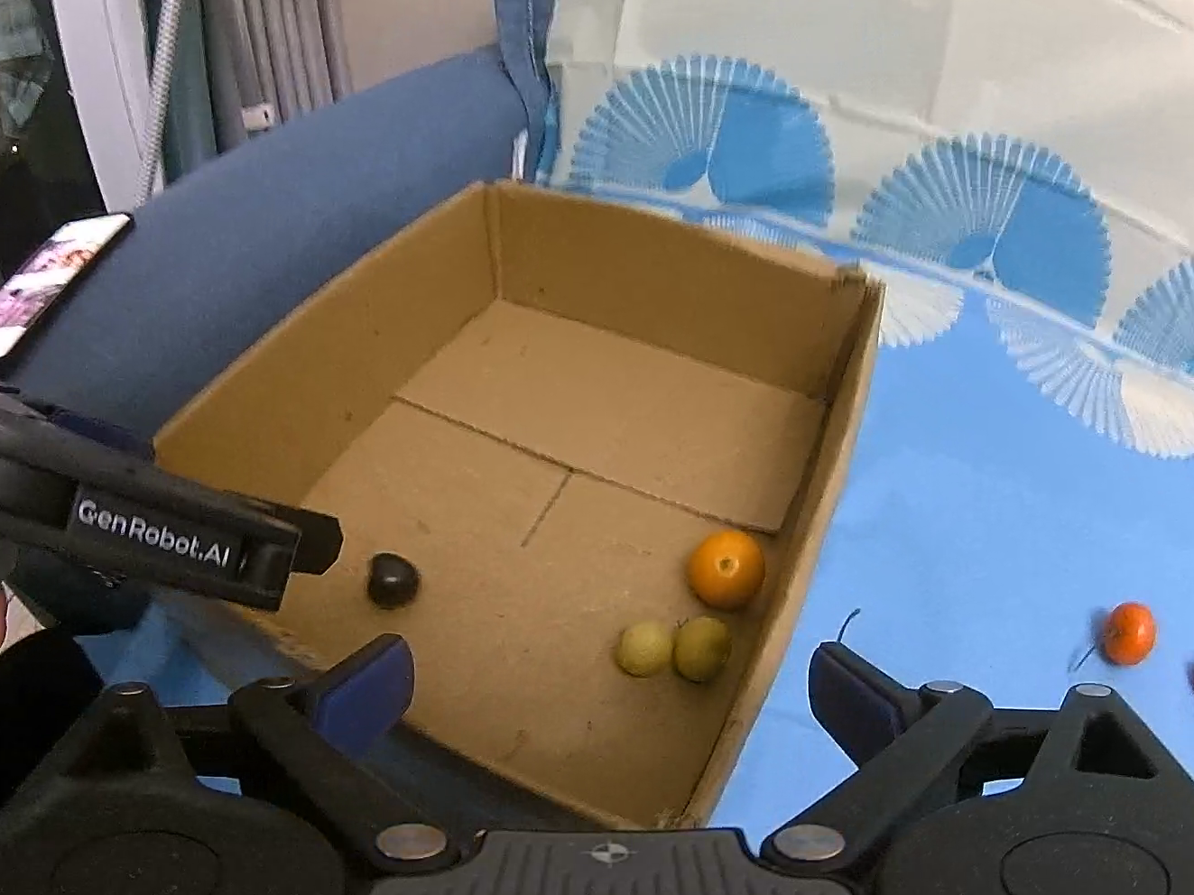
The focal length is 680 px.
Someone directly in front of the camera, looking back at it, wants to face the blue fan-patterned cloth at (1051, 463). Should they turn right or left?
Left
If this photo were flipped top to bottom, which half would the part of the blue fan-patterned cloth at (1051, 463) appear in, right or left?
Right
